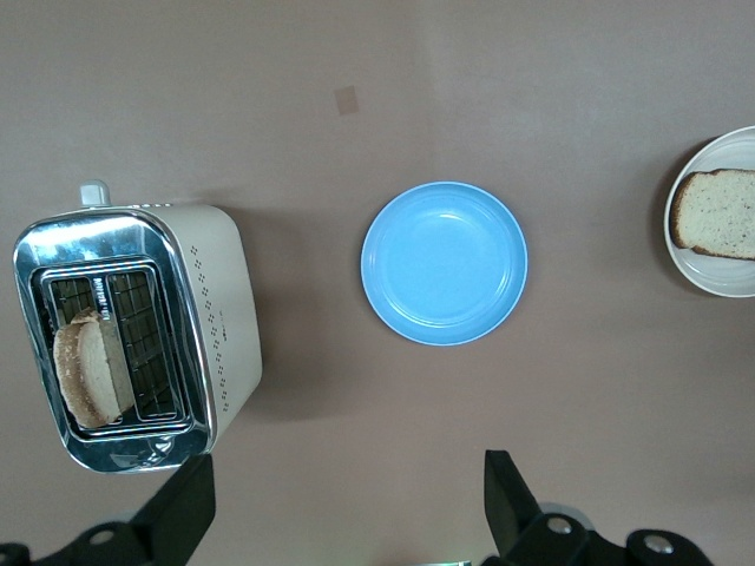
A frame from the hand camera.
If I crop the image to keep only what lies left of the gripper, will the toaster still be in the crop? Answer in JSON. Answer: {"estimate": "yes"}
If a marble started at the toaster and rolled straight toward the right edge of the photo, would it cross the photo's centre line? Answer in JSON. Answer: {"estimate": "yes"}
